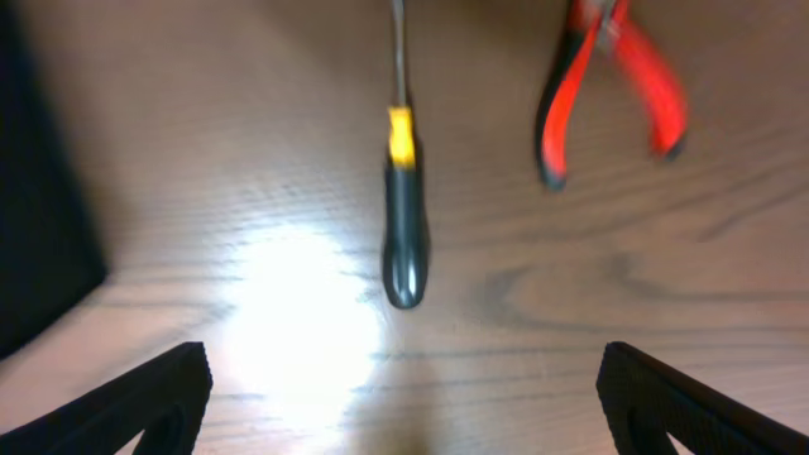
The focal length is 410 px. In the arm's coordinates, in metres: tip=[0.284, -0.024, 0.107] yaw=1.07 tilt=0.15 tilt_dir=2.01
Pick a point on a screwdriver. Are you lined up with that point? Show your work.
Screwdriver: pixel (406, 252)
Going straight down, the gripper lands at: (381, 226)
Offset right in the picture ≈ 0.011 m
Offset up in the picture ≈ -0.010 m
Picture right, in the arm's axes = (cos(yaw), sin(yaw)) = (cos(1.07), sin(1.07)) = (0.480, 0.877)
Picture up, in the arm's axes = (-sin(yaw), cos(yaw)) = (-0.877, 0.480)
Move = offset right × picture right + offset up × picture up = 0.011 × (0.480, 0.877) + (-0.010) × (-0.877, 0.480) = (0.014, 0.005) m
New position = tip + move = (0.284, -0.024) + (0.014, 0.005) = (0.298, -0.019) m
Length of the move = √(0.014² + 0.005²) = 0.015 m
Lined up (within 0.02 m)? 0.015 < 0.02, so yes
